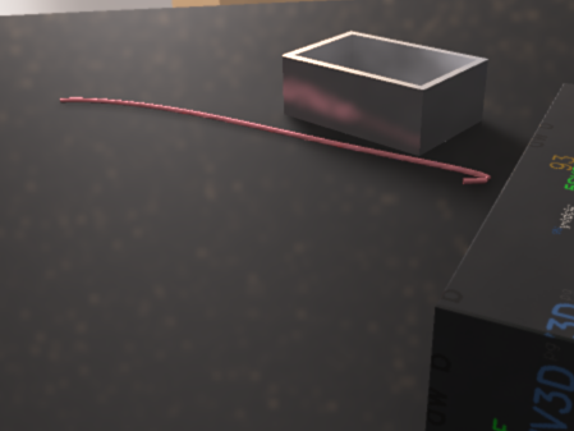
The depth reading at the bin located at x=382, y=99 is 21.8 in.
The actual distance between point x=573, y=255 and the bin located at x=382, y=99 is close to 11.2 in.
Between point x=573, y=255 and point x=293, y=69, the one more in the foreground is point x=573, y=255.
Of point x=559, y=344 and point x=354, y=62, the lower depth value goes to point x=559, y=344.
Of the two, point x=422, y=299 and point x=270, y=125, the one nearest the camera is point x=422, y=299.
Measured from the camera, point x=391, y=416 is 12.7 in away.
